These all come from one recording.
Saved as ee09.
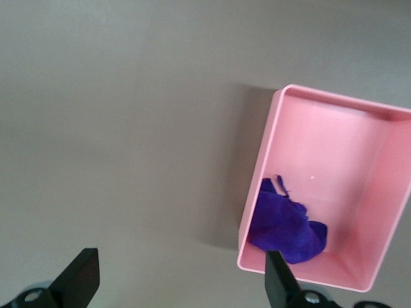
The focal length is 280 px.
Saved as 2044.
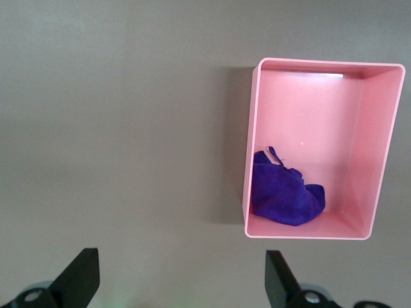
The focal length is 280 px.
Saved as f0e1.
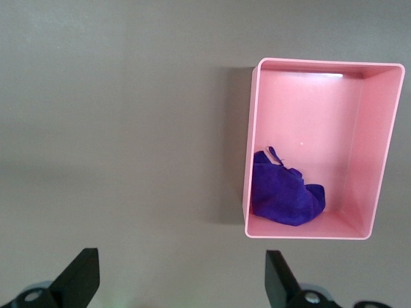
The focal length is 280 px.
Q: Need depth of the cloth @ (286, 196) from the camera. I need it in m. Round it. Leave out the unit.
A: 0.56
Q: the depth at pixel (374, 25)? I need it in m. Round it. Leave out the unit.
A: 0.53
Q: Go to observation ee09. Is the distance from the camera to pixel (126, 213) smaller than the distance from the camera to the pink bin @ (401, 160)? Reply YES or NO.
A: NO
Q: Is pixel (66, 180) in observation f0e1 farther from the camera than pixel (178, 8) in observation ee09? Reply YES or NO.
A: YES
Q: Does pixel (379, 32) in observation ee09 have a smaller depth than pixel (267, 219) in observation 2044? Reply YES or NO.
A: YES
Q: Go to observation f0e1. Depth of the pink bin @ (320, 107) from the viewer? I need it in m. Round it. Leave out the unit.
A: 0.57
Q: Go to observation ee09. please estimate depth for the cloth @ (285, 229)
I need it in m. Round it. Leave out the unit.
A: 0.53
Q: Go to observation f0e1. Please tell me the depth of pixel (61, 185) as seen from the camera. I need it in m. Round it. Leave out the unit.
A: 0.60
